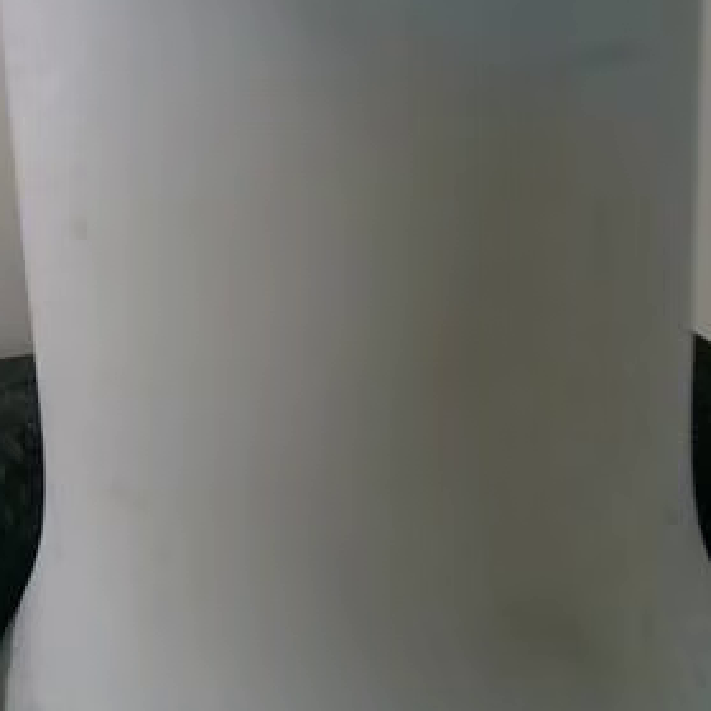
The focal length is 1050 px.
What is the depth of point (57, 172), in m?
0.060
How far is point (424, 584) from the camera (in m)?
0.056
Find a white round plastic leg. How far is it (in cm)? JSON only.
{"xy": [383, 651], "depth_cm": 5.6}
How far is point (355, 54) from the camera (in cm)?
5.9
